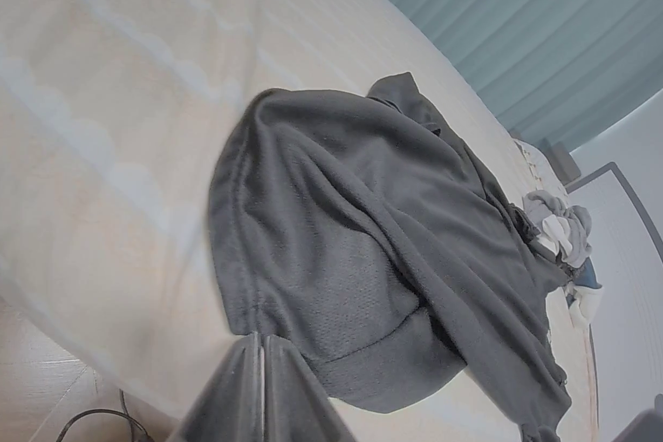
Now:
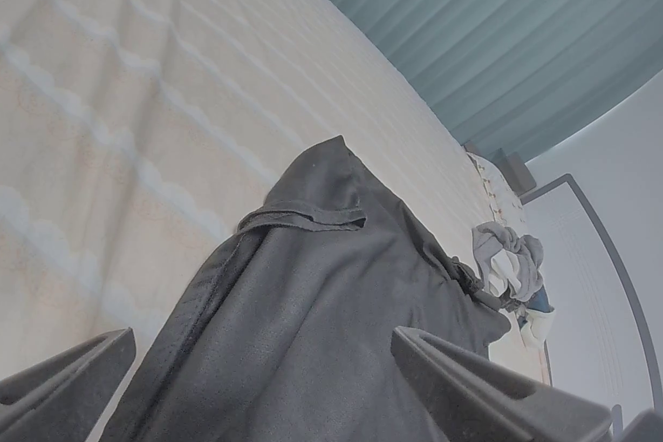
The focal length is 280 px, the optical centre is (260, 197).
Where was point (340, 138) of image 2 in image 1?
[408, 74]
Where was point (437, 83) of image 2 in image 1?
[478, 71]
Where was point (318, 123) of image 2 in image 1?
[384, 66]
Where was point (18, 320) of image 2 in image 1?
[167, 122]
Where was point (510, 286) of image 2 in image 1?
[561, 248]
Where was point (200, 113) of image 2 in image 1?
[296, 32]
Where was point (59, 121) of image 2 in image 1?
[192, 9]
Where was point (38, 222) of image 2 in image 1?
[184, 62]
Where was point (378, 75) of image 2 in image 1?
[425, 52]
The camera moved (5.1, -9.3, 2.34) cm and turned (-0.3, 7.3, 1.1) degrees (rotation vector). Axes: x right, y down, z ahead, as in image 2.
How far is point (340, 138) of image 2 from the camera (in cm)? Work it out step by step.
Same point in image 1: (408, 74)
Lens distortion: too large to triangulate
Depth by eye ≈ 31.7 cm
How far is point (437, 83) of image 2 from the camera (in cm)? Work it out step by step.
Same point in image 1: (478, 71)
Lens distortion: too large to triangulate
Depth by eye ≈ 134.9 cm
